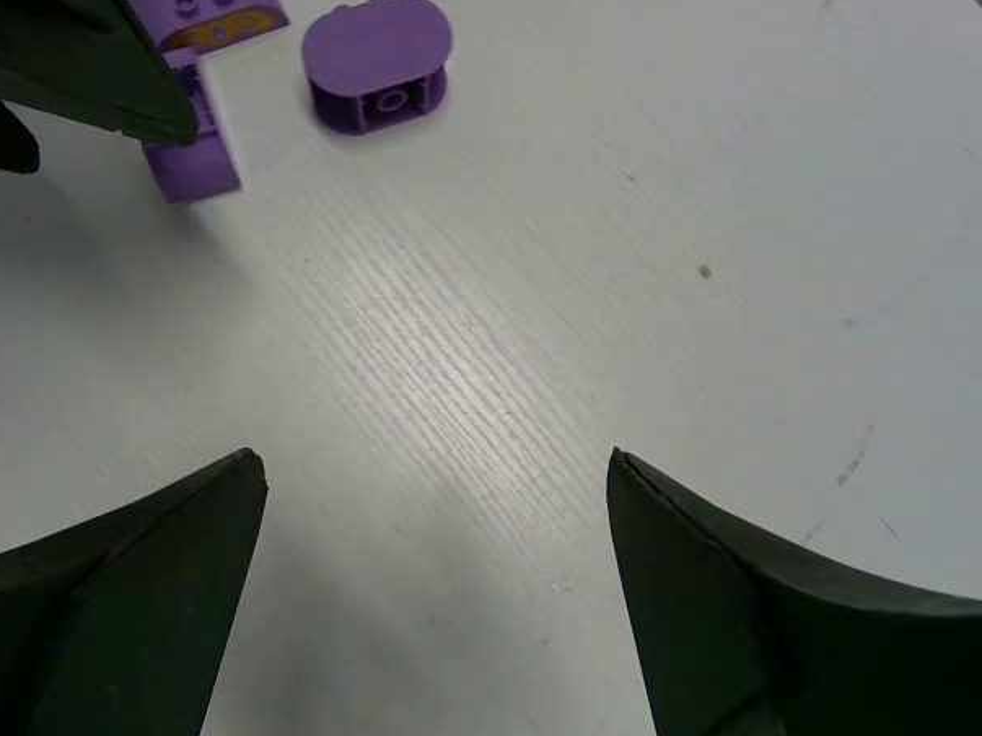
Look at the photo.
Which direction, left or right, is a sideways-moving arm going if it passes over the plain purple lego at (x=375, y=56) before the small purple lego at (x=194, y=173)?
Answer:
left
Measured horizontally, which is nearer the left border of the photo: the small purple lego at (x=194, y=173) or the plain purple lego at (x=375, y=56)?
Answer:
the small purple lego
